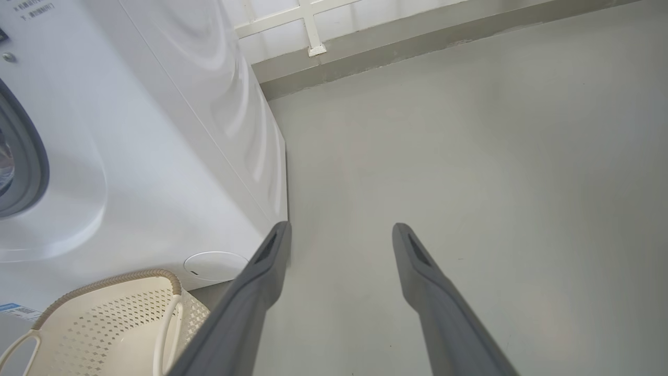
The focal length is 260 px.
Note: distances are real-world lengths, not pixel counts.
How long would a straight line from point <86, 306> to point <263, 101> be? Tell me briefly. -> Somewhere around 20.0 inches.
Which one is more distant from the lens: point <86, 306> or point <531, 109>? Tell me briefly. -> Point <531, 109>.
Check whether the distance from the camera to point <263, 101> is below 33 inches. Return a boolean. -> true
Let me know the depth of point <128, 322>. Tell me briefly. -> 17.8 inches from the camera.
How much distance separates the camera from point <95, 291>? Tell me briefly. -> Estimated at 15.6 inches.
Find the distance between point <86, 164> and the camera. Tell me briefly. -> About 10.8 inches from the camera.
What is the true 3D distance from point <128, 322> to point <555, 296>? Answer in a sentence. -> I'd say 27.3 inches.
